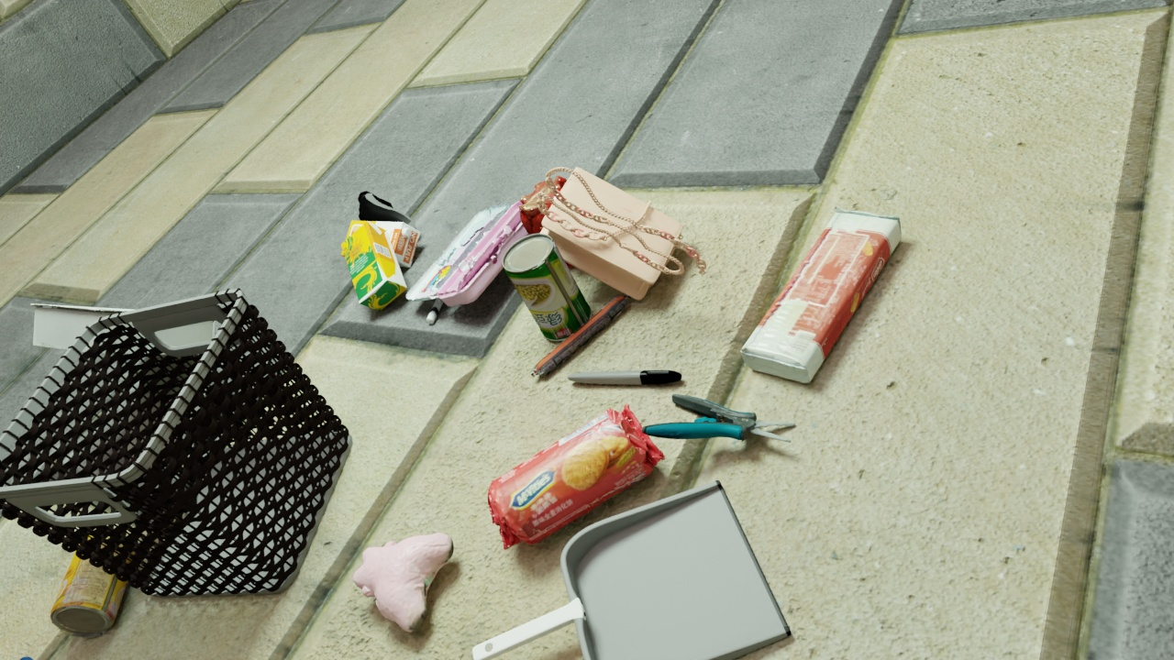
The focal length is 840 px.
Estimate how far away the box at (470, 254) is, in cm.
117.1
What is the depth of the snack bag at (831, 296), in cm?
88.9
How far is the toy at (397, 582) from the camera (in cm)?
83.2
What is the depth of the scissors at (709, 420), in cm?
82.9
